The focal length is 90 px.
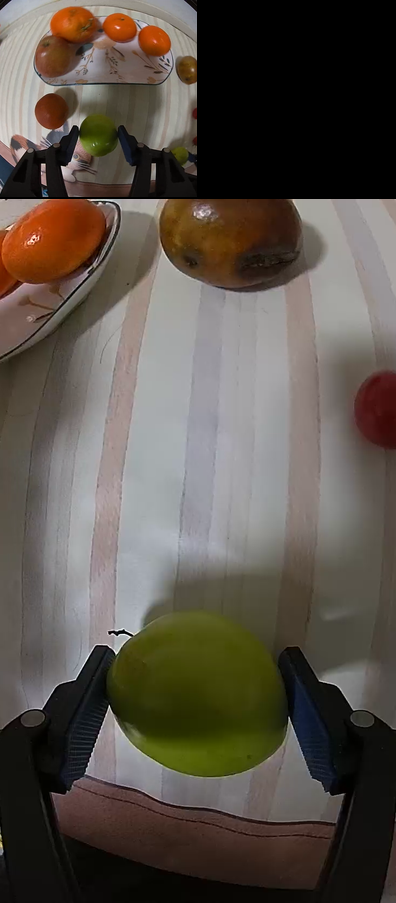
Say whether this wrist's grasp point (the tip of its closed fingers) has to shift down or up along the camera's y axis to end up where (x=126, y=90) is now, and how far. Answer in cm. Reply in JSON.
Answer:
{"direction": "up", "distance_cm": 5.4}

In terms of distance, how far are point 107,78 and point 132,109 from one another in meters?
0.069

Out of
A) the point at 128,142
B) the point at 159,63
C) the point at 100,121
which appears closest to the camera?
the point at 128,142

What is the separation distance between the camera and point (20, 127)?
0.158m

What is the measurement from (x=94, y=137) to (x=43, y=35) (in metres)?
0.268

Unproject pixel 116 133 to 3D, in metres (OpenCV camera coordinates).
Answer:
(0.024, 0.045, 0.112)

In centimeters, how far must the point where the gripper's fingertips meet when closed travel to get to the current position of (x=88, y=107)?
4.0

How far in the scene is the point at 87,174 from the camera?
14.5 centimetres

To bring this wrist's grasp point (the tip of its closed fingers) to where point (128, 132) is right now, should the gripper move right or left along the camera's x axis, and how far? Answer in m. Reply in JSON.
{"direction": "right", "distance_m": 0.054}

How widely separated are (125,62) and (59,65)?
0.110m

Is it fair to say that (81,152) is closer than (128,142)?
No

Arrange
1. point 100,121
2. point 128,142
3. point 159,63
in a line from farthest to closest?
point 159,63
point 100,121
point 128,142

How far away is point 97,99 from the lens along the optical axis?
15.5cm

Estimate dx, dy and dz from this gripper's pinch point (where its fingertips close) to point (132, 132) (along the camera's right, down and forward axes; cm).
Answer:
(6.3, 1.8, 2.0)

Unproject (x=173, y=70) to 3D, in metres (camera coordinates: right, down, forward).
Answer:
(0.171, -0.065, 0.154)

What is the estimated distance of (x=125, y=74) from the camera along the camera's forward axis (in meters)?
0.145

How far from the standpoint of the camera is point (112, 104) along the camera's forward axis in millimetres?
154

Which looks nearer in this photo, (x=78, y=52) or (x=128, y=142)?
(x=128, y=142)

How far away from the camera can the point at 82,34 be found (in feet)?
0.374

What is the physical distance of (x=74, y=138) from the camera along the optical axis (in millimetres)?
97

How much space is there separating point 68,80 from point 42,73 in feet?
0.141

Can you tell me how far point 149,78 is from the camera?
135 mm

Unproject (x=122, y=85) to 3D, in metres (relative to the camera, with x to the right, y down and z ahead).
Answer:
(0.041, -0.023, 0.156)

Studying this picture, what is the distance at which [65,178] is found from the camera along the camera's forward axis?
0.472ft

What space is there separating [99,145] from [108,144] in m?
0.012

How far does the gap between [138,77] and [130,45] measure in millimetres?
72
